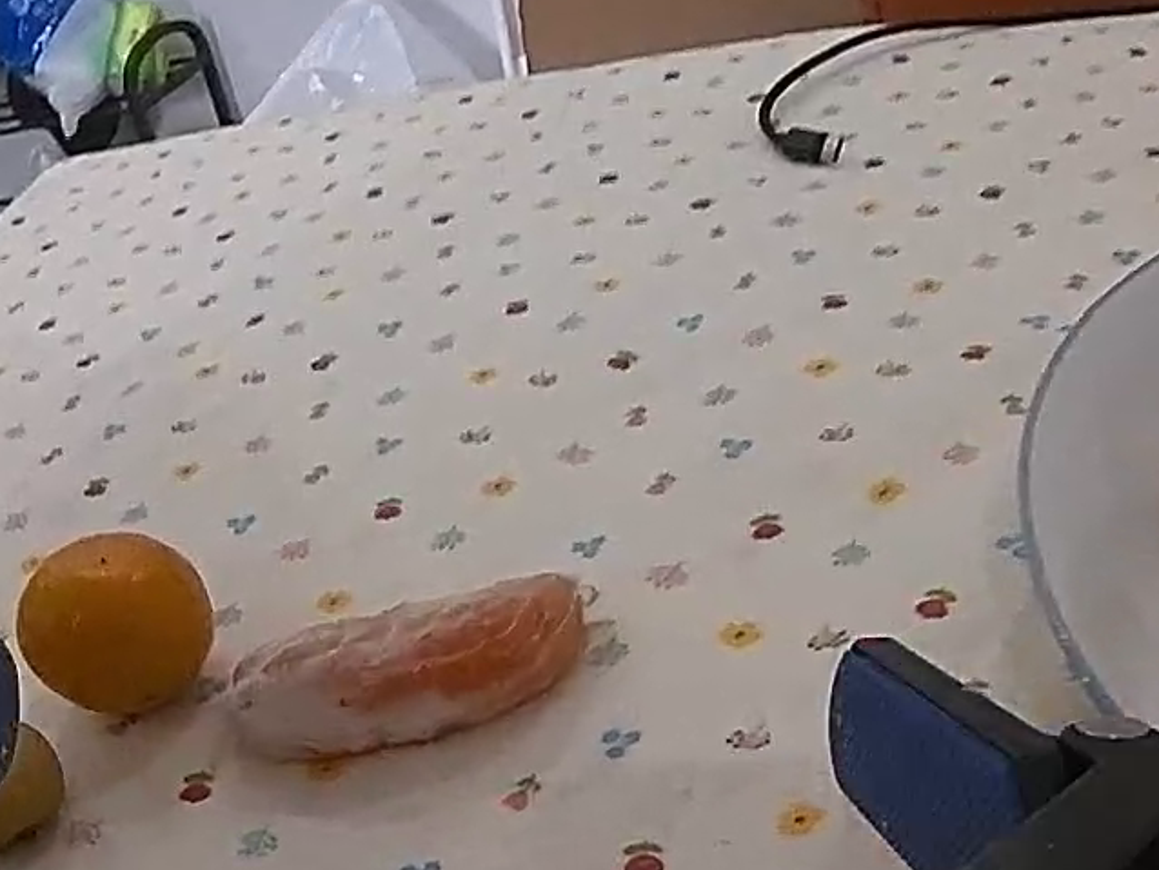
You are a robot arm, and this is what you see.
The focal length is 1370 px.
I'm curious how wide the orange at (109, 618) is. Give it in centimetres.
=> ~3.9 centimetres.
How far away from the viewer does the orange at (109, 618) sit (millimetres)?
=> ~257 millimetres.
